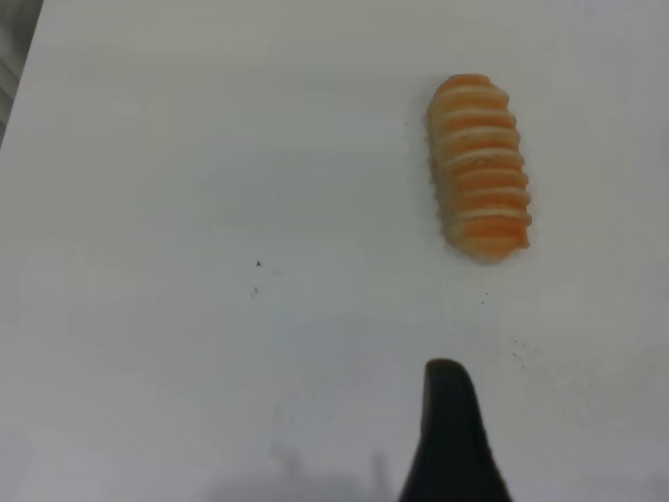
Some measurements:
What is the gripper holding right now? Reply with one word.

Nothing

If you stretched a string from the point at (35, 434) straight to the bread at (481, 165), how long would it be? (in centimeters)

35.4

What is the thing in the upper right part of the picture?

It looks like a ridged, golden-brown piece of bread, possibly a toy one.

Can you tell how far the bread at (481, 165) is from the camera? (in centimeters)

45.5

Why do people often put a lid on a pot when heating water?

A lid traps heat and steam, so the water boils faster.

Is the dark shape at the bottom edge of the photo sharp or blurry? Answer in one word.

Blurry

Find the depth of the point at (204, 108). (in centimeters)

51.4

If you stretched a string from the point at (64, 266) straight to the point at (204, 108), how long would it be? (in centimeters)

16.2

